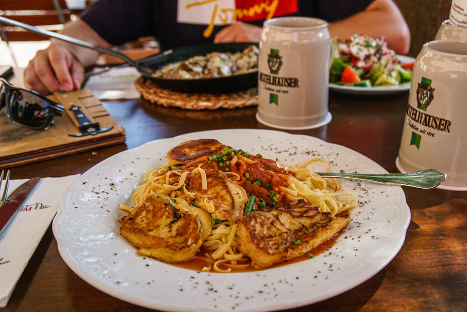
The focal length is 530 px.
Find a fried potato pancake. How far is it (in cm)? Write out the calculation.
Location: (285, 232)
Edge pixels: (238, 243), (348, 217)
Apparent span = sqrt((348 - 238)**2 + (243 - 217)**2) = 113 px
Physical span ~ 10.0 cm
Distance from the camera = focal length * physical span / apparent span = 530 * 10.0 / 113 = 46.9 cm
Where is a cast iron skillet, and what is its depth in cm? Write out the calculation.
Location: (202, 82)
Edge pixels: (138, 64), (257, 73)
Apparent span = sqrt((257 - 138)**2 + (73 - 64)**2) = 119 px
Physical span ~ 18.5 cm
Distance from the camera = focal length * physical span / apparent span = 530 * 18.5 / 119 = 82.4 cm
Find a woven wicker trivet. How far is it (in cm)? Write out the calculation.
Location: (195, 97)
Edge pixels: (136, 89), (256, 103)
Apparent span = sqrt((256 - 136)**2 + (103 - 89)**2) = 121 px
Physical span ~ 18.8 cm
Distance from the camera = focal length * physical span / apparent span = 530 * 18.8 / 121 = 82.3 cm
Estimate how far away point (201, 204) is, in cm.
52.4
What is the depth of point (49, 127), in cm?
70.9
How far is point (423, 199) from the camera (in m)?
0.557
